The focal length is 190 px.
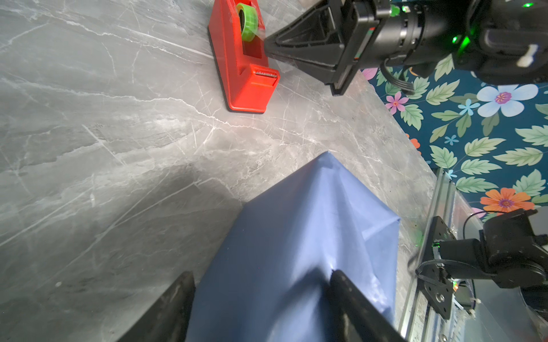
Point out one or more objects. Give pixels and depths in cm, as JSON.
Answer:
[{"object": "red tape dispenser", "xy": [243, 77], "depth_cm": 24.0}, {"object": "paper", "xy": [296, 230], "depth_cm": 9.9}]

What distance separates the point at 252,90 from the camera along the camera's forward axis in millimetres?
249

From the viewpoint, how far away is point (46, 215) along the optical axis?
151 millimetres

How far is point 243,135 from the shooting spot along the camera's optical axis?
0.271m

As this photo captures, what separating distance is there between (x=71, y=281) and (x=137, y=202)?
68mm

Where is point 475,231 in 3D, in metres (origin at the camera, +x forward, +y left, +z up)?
(0.538, -0.598, -0.156)

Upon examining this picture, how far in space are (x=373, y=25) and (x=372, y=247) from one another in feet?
0.568

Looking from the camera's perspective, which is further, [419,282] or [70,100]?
[419,282]

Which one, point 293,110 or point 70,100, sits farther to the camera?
point 293,110

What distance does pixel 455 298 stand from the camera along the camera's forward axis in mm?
357

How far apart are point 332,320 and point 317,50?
208mm

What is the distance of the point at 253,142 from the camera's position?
0.275 metres

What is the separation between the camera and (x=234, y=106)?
26.6cm

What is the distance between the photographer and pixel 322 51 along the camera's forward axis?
19.2 cm

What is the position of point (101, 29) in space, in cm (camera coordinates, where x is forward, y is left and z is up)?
(22.7, 19.2, 15.9)

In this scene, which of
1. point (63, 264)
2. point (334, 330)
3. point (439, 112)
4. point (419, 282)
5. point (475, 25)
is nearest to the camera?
point (334, 330)

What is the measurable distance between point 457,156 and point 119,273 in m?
0.790

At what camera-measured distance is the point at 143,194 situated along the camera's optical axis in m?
0.188
